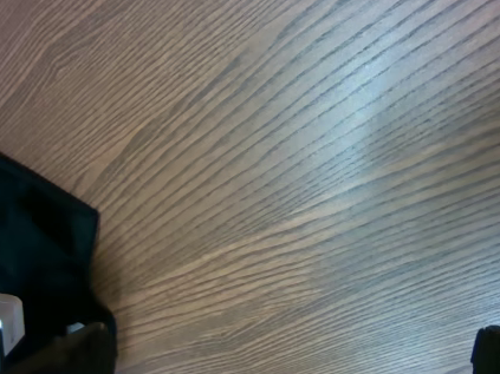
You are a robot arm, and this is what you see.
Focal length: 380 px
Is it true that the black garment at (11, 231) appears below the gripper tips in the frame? no
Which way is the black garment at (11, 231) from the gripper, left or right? left
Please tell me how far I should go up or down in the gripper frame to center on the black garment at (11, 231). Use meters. 0.117 down
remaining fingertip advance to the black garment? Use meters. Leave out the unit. 0.271
